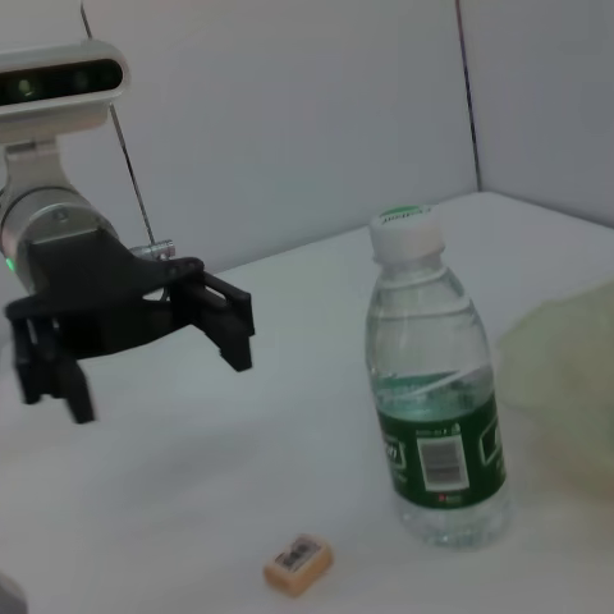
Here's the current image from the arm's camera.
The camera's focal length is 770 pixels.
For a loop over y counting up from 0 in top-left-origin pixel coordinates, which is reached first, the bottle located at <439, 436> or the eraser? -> the bottle
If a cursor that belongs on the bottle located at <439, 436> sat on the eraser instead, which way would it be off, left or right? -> left
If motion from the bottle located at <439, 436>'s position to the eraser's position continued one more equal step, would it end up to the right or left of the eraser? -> left
